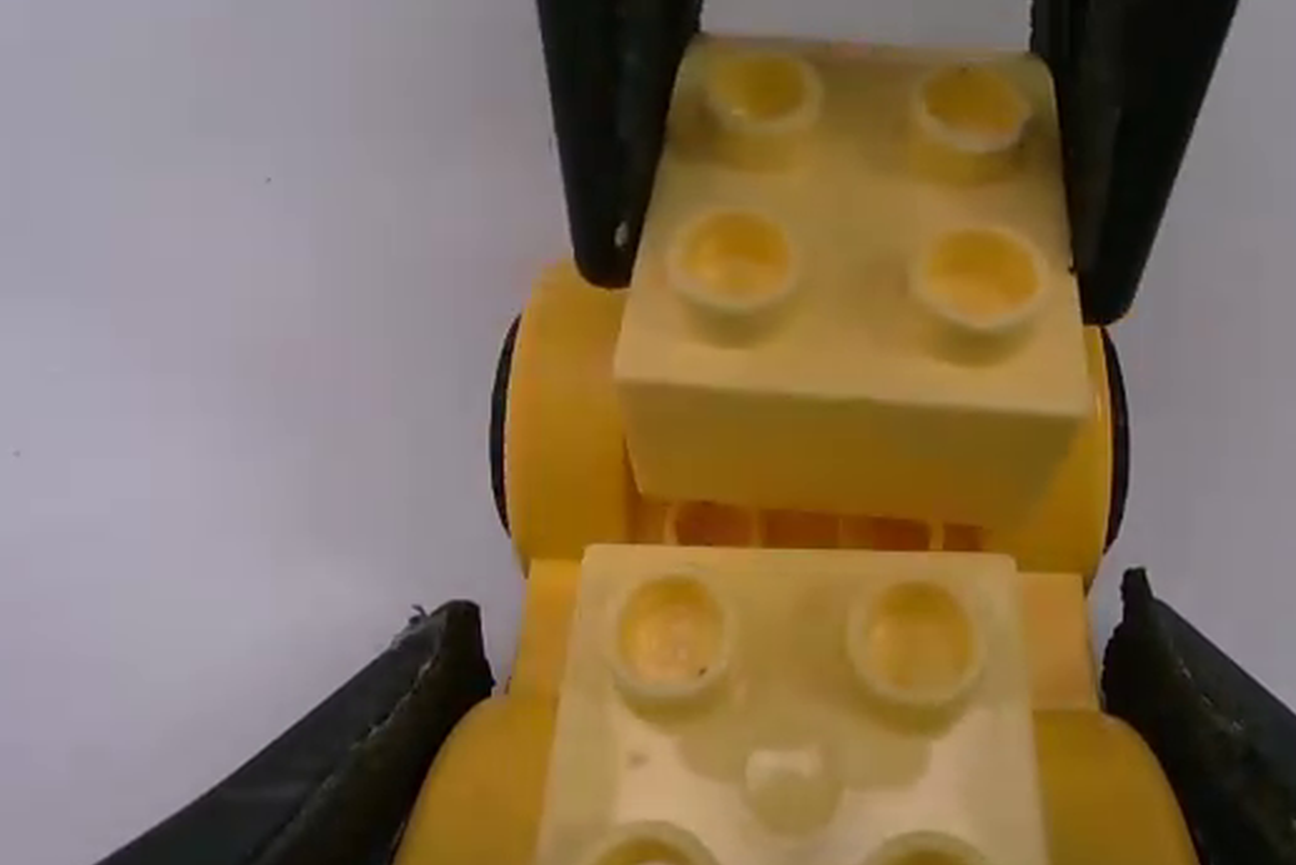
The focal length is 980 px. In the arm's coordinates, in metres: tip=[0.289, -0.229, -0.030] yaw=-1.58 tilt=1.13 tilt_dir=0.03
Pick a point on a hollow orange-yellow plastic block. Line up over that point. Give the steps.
Hollow orange-yellow plastic block: at (848, 337)
Spot straight below the gripper: (778, 663)
Error right in the image ≈ 0.008 m
Error up in the image ≈ 0.009 m
Image right, in the arm's axes = (cos(yaw), sin(yaw)) = (cos(-1.58), sin(-1.58)) = (-0.009, -1.000)
Image up, in the arm's axes = (-sin(yaw), cos(yaw)) = (1.000, -0.009)
Move = error right × image right + error up × image up = 0.008 × (-0.009, -1.000) + 0.009 × (1.000, -0.009) = (0.009, -0.008) m
Target = tip + move = (0.289, -0.229) + (0.009, -0.008) = (0.298, -0.237) m
Distance to move = √(0.009² + (-0.008)²) = 0.012 m
Lined up before the move (within 0.02 m)? 0.012 < 0.02, so yes
